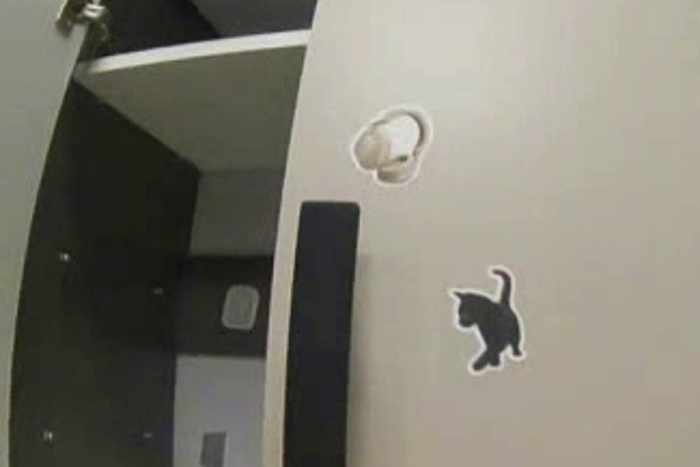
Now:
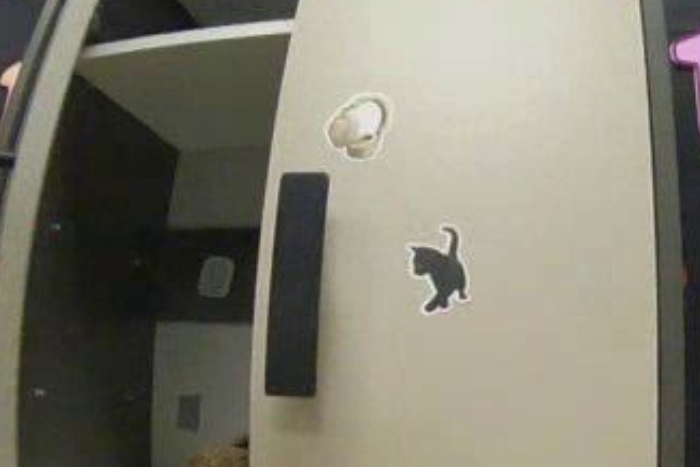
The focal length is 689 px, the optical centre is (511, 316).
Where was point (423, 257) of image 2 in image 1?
[470, 305]
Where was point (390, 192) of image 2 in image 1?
[430, 222]
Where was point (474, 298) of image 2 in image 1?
[529, 352]
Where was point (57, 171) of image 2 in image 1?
[56, 195]
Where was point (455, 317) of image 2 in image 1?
[508, 373]
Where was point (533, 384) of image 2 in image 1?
[595, 448]
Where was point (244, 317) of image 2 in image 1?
[263, 360]
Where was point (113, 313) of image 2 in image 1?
[130, 344]
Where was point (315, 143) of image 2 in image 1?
[339, 165]
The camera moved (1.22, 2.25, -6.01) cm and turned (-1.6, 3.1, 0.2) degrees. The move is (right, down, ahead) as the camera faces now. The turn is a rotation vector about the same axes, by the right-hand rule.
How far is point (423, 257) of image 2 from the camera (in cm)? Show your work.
Match in image 1: (470, 305)
Lens distortion: too large to triangulate
Estimated depth: about 43.4 cm
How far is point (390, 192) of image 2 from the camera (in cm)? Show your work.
Match in image 1: (430, 222)
Lens distortion: too large to triangulate
Estimated depth: about 43.9 cm
